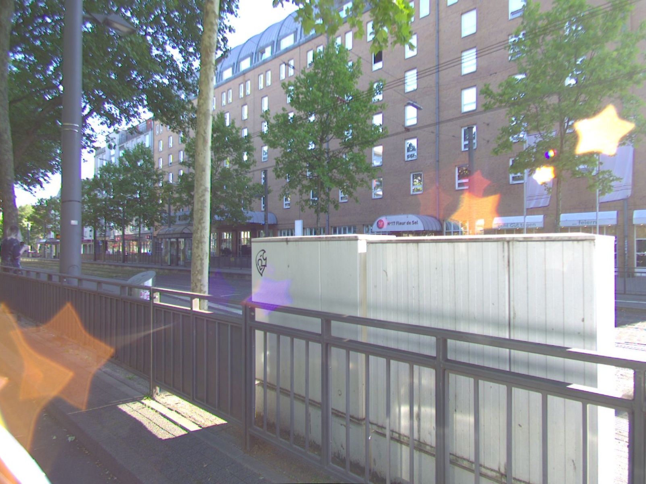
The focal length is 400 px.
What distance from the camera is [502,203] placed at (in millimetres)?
27682

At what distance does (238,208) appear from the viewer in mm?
32301

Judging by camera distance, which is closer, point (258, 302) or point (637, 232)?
point (258, 302)

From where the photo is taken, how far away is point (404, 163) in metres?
33.0

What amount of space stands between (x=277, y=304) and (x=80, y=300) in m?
7.23

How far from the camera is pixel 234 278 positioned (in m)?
22.2

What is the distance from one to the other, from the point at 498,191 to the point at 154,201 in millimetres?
30757

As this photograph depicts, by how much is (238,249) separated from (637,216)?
128 feet

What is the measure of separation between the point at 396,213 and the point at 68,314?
97.4ft

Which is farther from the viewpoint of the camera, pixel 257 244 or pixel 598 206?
pixel 598 206

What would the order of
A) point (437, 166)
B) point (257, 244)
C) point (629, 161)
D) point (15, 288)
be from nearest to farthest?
point (257, 244), point (15, 288), point (629, 161), point (437, 166)

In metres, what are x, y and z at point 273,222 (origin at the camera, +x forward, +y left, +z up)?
(43.78, 5.45, 2.05)

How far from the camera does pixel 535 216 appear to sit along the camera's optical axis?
26117mm

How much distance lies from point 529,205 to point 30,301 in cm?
2257

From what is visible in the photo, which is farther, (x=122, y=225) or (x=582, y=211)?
(x=122, y=225)

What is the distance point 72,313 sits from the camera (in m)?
5.36

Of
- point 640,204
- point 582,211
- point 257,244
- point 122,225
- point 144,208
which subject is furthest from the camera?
point 122,225

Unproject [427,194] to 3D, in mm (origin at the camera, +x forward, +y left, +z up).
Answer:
(31534, -8191, 3603)

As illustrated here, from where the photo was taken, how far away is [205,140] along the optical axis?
4.20 m

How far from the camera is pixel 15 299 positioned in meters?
7.46

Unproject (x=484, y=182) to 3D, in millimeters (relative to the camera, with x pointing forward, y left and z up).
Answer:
(28454, -11421, 4068)

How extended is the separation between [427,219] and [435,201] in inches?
84.5

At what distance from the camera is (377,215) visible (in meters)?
34.9
